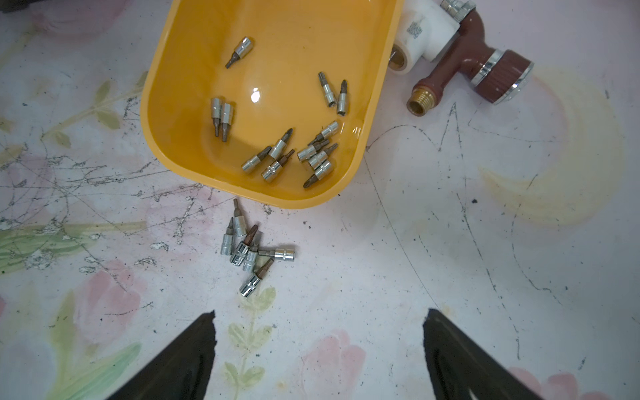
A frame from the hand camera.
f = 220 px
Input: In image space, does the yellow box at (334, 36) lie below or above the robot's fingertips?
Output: Above.
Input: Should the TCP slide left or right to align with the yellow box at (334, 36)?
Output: Right.
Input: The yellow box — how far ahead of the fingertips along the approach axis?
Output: 20.9 centimeters.
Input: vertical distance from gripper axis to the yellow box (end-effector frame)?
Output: Up 12.0 centimeters.
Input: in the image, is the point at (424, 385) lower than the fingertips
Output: Yes.
